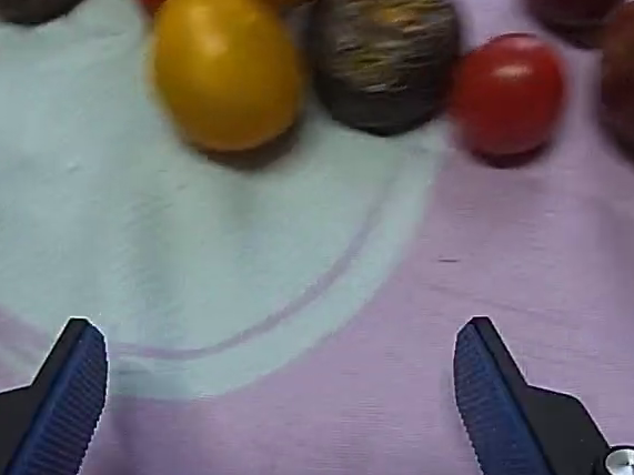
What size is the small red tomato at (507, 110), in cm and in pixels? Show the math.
Actual size ≈ 3.0 cm
Edges: (507, 34), (507, 159)
Size in pixels = 159 − 34 = 125 px
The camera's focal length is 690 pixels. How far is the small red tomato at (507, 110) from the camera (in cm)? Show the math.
Depth = focal length × actual size ÷ size in pixels = 690 × 3.0 ÷ 125 = 16.6 cm
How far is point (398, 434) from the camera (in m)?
0.13
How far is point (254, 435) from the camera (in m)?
0.13
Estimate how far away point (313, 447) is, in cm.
12.9
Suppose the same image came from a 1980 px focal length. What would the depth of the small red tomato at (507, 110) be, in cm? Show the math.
Depth = focal length × actual size ÷ size in pixels = 1980 × 3.0 ÷ 125 = 47.5 cm
